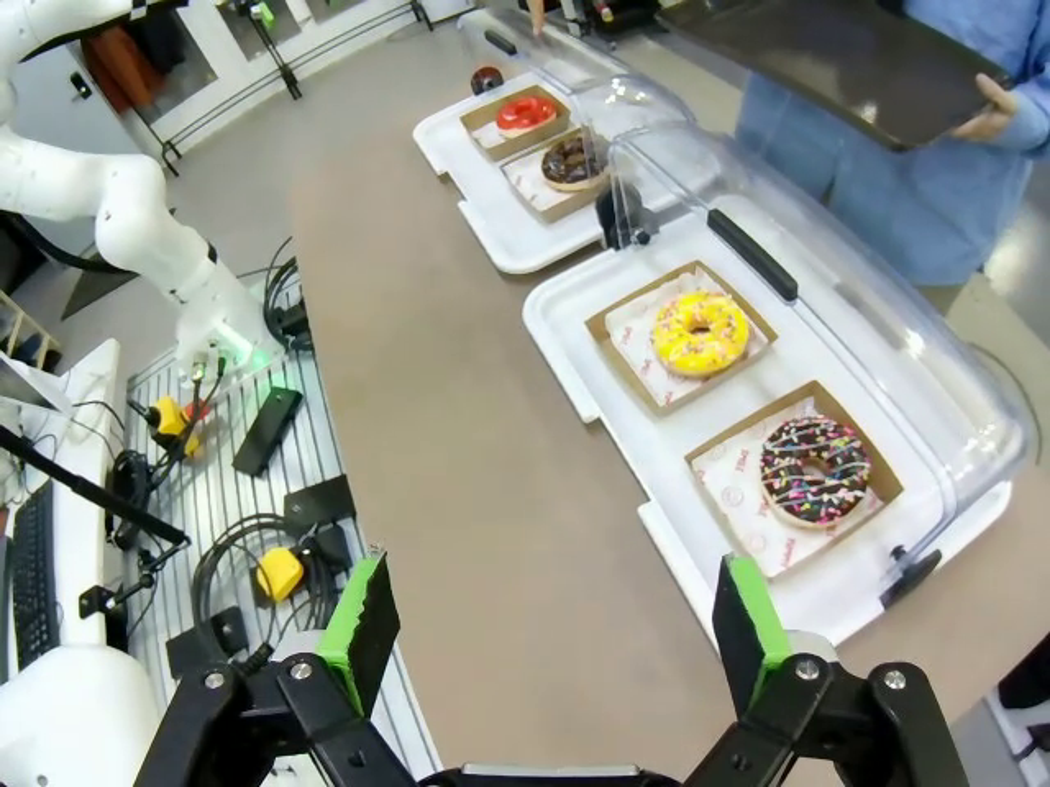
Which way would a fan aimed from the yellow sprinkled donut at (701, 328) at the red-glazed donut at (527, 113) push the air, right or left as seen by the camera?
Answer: Left
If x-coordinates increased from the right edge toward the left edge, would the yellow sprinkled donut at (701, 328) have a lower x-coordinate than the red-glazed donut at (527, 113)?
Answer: Yes
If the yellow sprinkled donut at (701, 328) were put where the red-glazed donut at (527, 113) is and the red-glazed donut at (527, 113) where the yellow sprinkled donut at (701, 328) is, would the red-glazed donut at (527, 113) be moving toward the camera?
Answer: Yes
